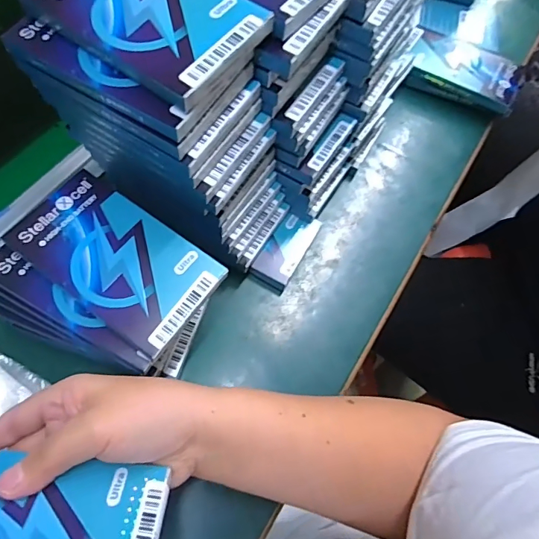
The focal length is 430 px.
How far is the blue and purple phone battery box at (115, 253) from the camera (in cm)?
29.2
